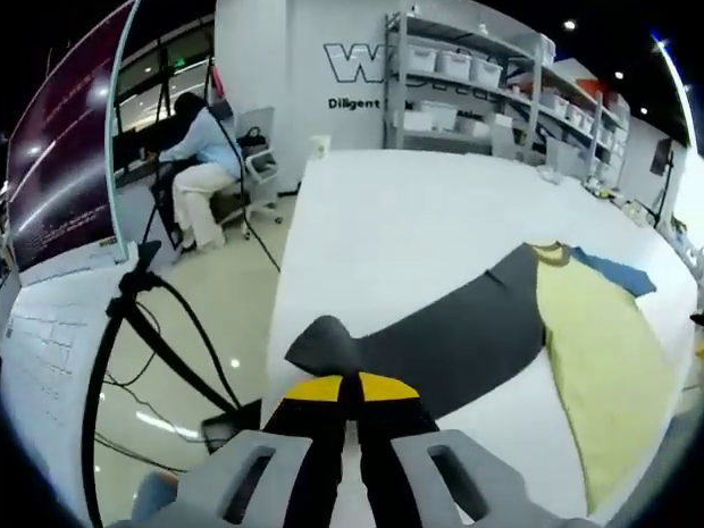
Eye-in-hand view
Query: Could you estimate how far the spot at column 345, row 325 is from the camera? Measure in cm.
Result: 26.3
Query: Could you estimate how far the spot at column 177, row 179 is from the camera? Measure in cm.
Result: 127.3
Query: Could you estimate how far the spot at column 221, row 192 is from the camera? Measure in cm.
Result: 156.8
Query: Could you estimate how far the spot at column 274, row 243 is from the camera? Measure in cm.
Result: 176.5
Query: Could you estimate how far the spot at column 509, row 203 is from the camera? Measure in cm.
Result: 53.3
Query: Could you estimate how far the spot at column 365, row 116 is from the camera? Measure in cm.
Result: 216.6
